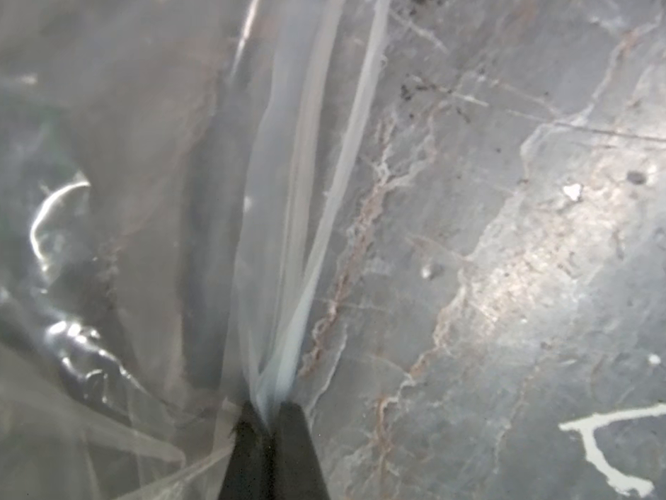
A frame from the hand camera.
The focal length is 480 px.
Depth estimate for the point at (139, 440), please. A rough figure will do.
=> about 10 cm
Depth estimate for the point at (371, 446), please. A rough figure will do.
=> about 11 cm
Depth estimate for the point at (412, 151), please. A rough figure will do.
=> about 8 cm
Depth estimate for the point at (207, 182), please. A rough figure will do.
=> about 8 cm
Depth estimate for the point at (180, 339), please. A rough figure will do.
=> about 9 cm
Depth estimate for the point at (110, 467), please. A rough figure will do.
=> about 10 cm
